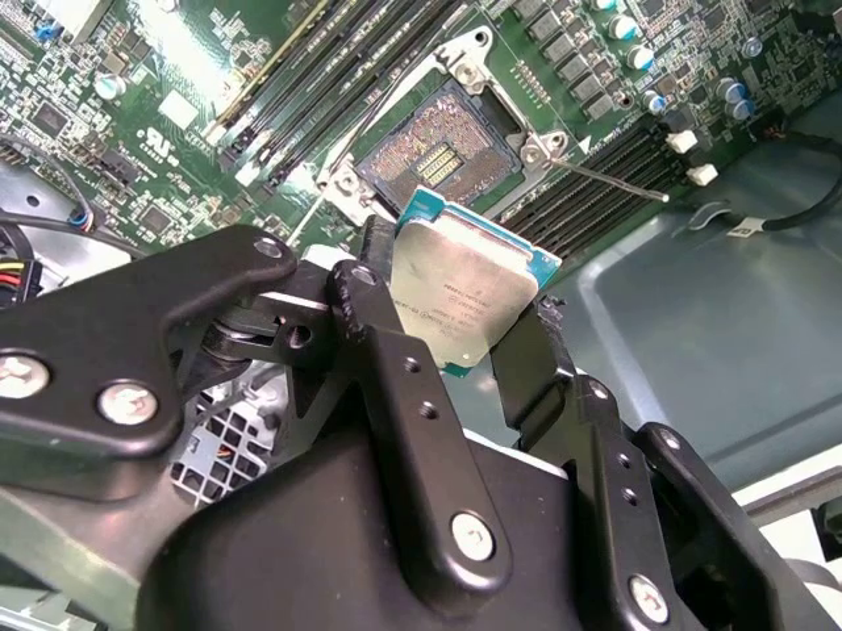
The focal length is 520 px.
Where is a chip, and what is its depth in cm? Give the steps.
Location: (445, 150)
Edges: (395, 205), (489, 121)
Apparent size = sqrt((489 - 395)^2 + (205 - 121)^2) = 126 px
Physical size: about 5.7 cm
Distance from the camera = focal length * physical size / apparent size = 520 * 5.7 / 126 = 23.5 cm
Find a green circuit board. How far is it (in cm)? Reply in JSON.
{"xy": [194, 75], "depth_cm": 21.7}
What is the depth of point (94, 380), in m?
0.061
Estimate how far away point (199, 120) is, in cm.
22.8
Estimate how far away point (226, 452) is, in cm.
31.5
